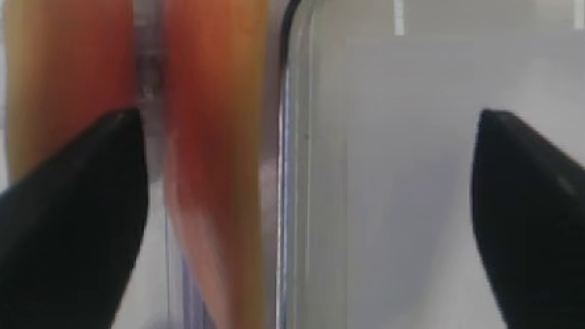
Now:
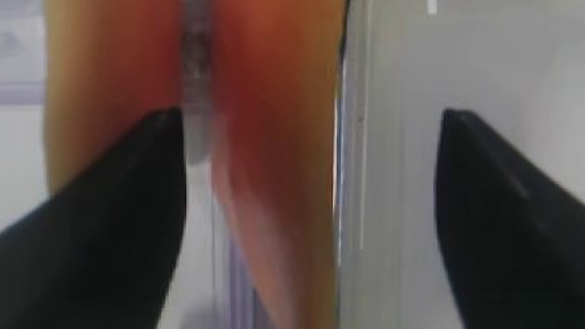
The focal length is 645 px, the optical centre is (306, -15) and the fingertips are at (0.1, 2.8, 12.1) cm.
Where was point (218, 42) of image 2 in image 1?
[168, 65]
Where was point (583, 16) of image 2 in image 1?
[541, 36]
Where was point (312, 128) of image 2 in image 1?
[245, 147]
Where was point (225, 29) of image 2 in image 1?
[173, 53]
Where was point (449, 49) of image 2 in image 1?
[398, 69]
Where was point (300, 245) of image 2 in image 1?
[233, 242]
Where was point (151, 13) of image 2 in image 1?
[101, 36]
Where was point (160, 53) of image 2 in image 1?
[111, 73]
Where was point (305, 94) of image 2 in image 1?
[241, 114]
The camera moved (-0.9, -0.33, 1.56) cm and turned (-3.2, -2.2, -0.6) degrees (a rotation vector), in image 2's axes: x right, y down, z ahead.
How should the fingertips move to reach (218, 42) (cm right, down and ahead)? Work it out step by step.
In image 1: (168, 65)
Lens distortion: small
Corrected for the turn = (168, 65) rotated by (3.2, 2.2, 0.6) degrees = (194, 27)
Parallax in x = 194 - 218 = -24 px
Pixels from centre = 194 - 306 = -112 px
Depth = (focal length * move right - pixels from centre * move ahead) / parallax = (645 * (-0.9) - (-112) * 1.56) / (-24) = (-580.5 - (-174.72)) / (-24) = -405.78 / (-24) = 16.9 cm
Right of the camera = (x - centre x) * depth / focal length = (218 - 306) * 16.9 / 645 = -2.3 cm
Down from the camera = (y - centre y) * depth / focal length = (42 - (-15)) * 16.9 / 645 = 1.5 cm
Offset = (right, down, depth) - fingertips = (-2.3, 1.5, 16.9) - (0.1, 2.8, 12.1) = (-2.4, -1.3, 4.8) cm
Between the fingers? no
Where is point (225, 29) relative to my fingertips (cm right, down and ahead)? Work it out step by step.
In image 1: (173, 53)
Lens distortion: small
Corrected for the turn = (173, 53) rotated by (3.2, 2.2, 0.6) degrees = (199, 15)
Parallax in x = 199 - 225 = -26 px
Pixels from centre = 199 - 306 = -107 px
Depth = (focal length * move right - pixels from centre * move ahead) / parallax = (645 * (-0.9) - (-107) * 1.56) / (-26) = (-580.5 - (-166.92)) / (-26) = -413.58 / (-26) = 15.9 cm
Right of the camera = (x - centre x) * depth / focal length = (225 - 306) * 15.9 / 645 = -2.0 cm
Down from the camera = (y - centre y) * depth / focal length = (29 - (-15)) * 15.9 / 645 = 1.1 cm
Offset = (right, down, depth) - fingertips = (-2.0, 1.1, 15.9) - (0.1, 2.8, 12.1) = (-2.1, -1.7, 3.8) cm
Between the fingers? no
